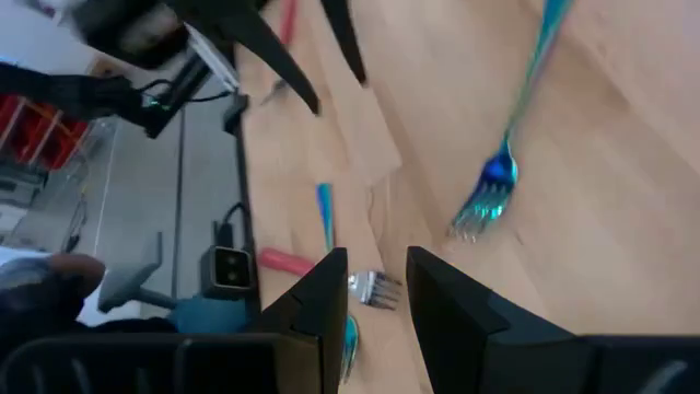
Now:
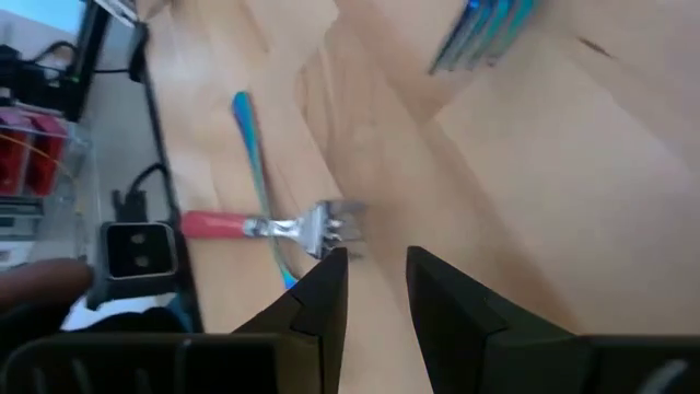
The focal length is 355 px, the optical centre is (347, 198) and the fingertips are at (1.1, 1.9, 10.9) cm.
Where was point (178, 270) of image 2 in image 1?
[253, 287]
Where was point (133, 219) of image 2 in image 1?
[226, 244]
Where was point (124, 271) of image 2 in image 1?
[222, 282]
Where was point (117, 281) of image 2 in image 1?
[218, 288]
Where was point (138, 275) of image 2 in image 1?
[230, 285]
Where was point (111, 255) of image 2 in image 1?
[216, 269]
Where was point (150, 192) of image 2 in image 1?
[235, 225]
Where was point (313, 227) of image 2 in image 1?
[365, 284]
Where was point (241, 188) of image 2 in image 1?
[314, 242]
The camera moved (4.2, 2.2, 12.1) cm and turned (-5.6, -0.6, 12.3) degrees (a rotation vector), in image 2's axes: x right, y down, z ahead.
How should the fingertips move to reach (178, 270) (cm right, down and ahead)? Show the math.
Same point in image 1: (253, 287)
Lens distortion: small
Corrected for the turn = (253, 287) rotated by (5.6, 0.6, -12.3) degrees = (276, 268)
Shift in x = 276 − 178 = 98 px
Pixels from centre = 276 − 347 = -71 px
Depth = (focal length × move right − pixels from centre × move ahead) / shift = (355 × 4.2 − (-71) × 12.1) / 98 = (1491 − (-859.1)) / 98 = 2350.1 / 98 = 24.0 cm
Right of the camera = (x − centre x) × depth / focal length = (178 − 347) × 24.0 / 355 = -11.4 cm
Down from the camera = (y − centre y) × depth / focal length = (270 − 198) × 24.0 / 355 = 4.9 cm
Offset = (right, down, depth) − fingertips = (-11.4, 4.9, 24.0) − (1.1, 1.9, 10.9) = (-12.5, 3.0, 13.1) cm
Between the fingers? no
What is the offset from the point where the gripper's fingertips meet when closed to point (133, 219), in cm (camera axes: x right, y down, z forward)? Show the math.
Same point in image 1: (226, 244)
Lens distortion: small
Corrected for the turn = (226, 244) rotated by (5.6, 0.6, -12.3) degrees = (240, 233)
Shift in x = 240 − 133 = 107 px
Pixels from centre = 240 − 347 = -107 px
Depth = (focal length × move right − pixels from centre × move ahead) / shift = (355 × 4.2 − (-107) × 12.1) / 107 = (1491 − (-1294.7)) / 107 = 2785.7 / 107 = 26.0 cm
Right of the camera = (x − centre x) × depth / focal length = (133 − 347) × 26.0 / 355 = -15.7 cm
Down from the camera = (y − centre y) × depth / focal length = (219 − 198) × 26.0 / 355 = 1.5 cm
Offset = (right, down, depth) − fingertips = (-15.7, 1.5, 26.0) − (1.1, 1.9, 10.9) = (-16.8, -0.4, 15.1) cm
Between the fingers? no
